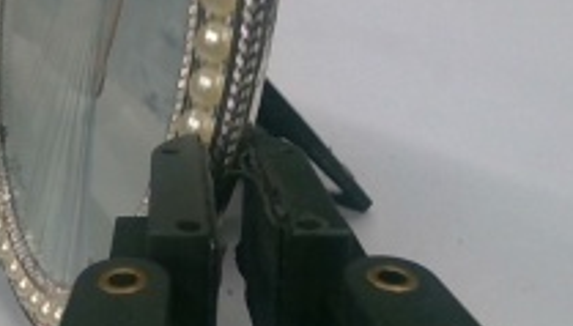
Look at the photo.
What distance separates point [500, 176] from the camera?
It's 23.9 cm away.
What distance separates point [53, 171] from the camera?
It's 16.3 cm away.
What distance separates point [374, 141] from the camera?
It's 25.0 cm away.
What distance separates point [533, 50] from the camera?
It's 29.8 cm away.
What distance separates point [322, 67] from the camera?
It's 28.4 cm away.
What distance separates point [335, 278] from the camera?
It's 7.9 cm away.
